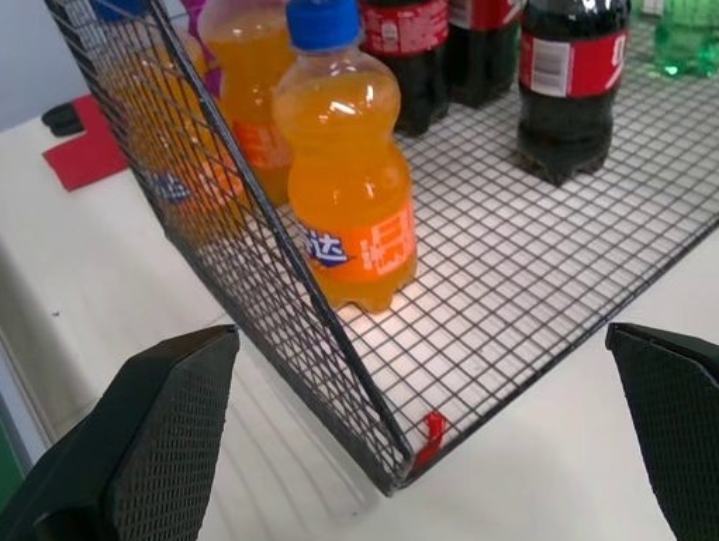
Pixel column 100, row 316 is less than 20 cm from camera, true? nope
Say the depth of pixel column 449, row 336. 28.6 cm
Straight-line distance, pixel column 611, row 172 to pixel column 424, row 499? 25.0 cm
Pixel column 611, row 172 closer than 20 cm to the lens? nope
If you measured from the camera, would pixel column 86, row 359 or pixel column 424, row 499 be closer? pixel column 424, row 499
